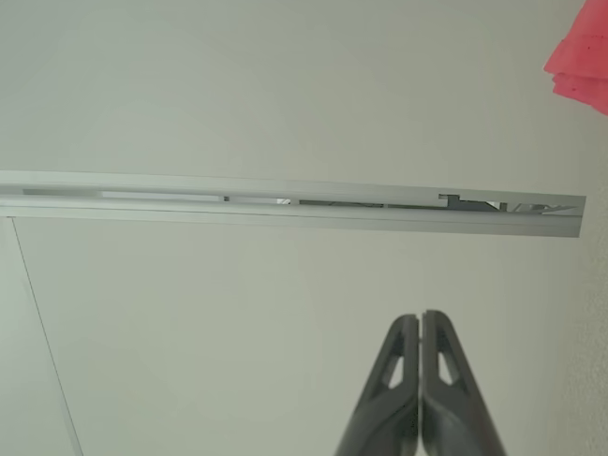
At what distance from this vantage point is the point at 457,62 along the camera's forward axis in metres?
0.69

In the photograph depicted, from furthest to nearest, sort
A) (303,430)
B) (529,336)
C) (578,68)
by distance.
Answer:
(303,430)
(529,336)
(578,68)

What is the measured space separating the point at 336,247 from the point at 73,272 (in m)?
0.47

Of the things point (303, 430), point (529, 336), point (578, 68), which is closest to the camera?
point (578, 68)

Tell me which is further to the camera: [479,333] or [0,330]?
[0,330]

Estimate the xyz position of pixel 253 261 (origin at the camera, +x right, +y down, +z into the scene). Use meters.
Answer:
(-0.084, 0.060, 0.842)

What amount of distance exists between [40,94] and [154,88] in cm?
17.8

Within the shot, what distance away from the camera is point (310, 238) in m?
0.82

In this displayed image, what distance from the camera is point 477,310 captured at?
757 mm

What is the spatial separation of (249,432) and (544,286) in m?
0.63

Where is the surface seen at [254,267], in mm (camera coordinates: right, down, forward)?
(-83, 70, 844)

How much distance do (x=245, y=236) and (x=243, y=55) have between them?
283mm

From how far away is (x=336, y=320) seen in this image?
82.8 centimetres

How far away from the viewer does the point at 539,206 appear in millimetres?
702

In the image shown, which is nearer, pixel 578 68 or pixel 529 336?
pixel 578 68

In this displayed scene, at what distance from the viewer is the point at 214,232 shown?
0.84 meters

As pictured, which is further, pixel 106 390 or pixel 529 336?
pixel 106 390

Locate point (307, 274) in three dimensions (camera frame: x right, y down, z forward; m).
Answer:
(0.007, 0.082, 0.828)

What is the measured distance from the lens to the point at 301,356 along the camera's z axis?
0.86 meters

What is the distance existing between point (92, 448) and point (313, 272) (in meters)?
0.59

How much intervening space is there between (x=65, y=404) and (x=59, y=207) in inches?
15.36

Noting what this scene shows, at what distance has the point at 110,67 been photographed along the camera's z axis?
81.8 cm

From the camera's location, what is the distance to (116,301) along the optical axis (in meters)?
0.91
